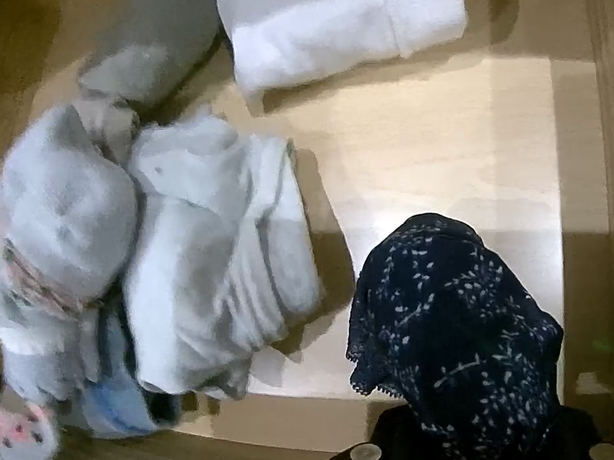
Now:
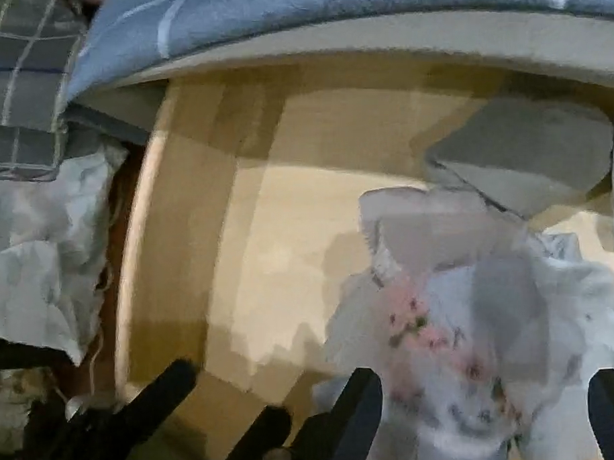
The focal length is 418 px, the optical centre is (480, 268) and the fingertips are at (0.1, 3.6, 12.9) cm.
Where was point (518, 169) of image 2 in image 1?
[116, 52]
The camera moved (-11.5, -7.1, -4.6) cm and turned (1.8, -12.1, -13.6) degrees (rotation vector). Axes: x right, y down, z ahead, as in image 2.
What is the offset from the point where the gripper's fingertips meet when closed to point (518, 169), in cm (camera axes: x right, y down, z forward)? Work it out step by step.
Same point in image 1: (116, 52)
Lens distortion: too large to triangulate
Depth: about 19.2 cm
Right of the camera: about 1.8 cm
Down from the camera: about -4.7 cm
Offset = (right, down, depth) - fingertips = (1.8, -4.7, 19.2) - (0.1, 3.6, 12.9) = (1.7, -8.3, 6.3) cm
Would closing now pinch that exact spot? no
